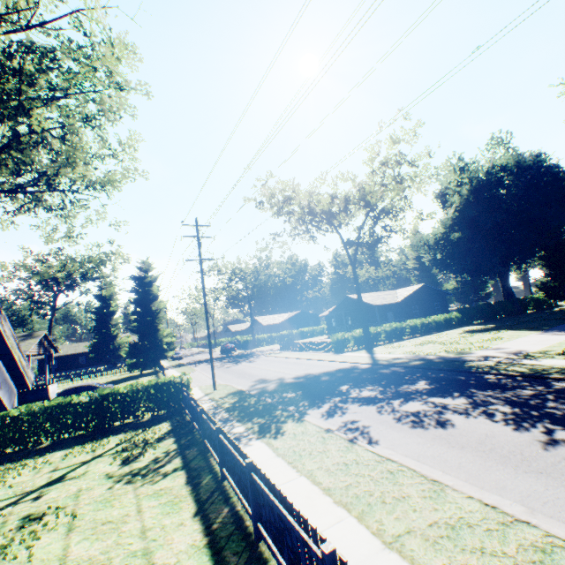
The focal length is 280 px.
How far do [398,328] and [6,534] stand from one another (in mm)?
33245

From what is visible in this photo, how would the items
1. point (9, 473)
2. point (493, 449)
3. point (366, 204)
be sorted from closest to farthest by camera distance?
point (493, 449)
point (9, 473)
point (366, 204)

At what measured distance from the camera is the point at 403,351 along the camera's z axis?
76.4 feet

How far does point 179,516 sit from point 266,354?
32.9 metres

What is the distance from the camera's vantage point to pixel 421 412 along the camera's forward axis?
31.3ft

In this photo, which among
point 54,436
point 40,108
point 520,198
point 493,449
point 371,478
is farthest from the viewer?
point 520,198

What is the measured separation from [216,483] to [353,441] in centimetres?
376

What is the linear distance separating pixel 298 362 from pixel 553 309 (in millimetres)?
41695

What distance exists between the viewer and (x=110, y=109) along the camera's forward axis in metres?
16.8

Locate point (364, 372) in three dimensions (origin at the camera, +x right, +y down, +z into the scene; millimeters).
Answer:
(5090, 5585, 17609)

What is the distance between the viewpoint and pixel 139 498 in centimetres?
685

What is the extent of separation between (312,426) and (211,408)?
6.55 metres

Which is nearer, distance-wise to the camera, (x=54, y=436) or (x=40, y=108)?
(x=54, y=436)

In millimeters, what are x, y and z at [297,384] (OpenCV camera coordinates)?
(874, 6119, 16953)

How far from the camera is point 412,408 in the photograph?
10086 millimetres

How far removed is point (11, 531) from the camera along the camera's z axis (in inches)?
246

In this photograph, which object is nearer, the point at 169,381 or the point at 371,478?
the point at 371,478

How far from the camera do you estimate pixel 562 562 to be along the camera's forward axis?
141 inches

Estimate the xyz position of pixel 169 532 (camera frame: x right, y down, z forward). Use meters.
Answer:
(-2.17, 4.82, 5.44)

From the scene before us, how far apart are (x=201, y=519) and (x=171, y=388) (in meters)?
9.94

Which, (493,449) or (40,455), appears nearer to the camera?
(493,449)

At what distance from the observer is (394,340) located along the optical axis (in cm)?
3291

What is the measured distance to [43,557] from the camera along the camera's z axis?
5285 millimetres
